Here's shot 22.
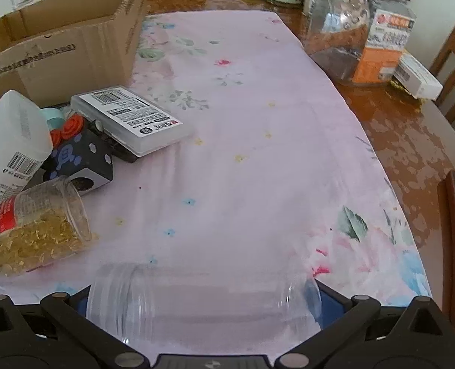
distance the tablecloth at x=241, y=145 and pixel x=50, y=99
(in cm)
18.4
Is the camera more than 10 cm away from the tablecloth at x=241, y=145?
yep
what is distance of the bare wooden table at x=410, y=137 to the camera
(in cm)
24.3
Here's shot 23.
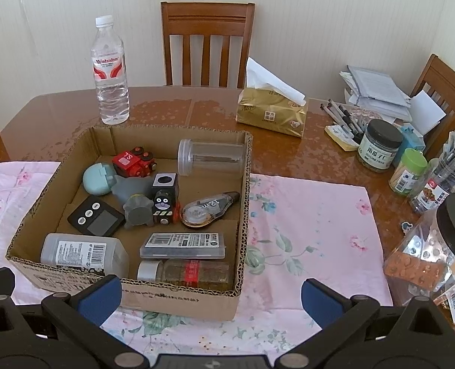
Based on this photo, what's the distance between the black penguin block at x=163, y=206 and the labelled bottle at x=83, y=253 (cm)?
10.9
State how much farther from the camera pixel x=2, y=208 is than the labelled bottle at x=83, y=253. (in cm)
11.4
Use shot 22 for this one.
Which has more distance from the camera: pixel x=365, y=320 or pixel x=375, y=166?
pixel x=375, y=166
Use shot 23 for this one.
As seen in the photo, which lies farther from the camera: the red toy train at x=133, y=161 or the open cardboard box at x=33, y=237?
red toy train
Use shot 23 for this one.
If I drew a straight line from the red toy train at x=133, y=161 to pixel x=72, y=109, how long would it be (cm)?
33.6
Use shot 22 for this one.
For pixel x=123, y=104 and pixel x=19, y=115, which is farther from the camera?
pixel x=123, y=104
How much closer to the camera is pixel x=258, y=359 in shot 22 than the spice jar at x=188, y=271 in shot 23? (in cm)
20.2
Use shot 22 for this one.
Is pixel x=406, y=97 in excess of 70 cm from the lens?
nope
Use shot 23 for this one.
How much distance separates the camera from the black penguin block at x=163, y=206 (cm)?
31.6
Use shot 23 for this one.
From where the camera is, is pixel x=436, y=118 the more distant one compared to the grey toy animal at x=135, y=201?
yep
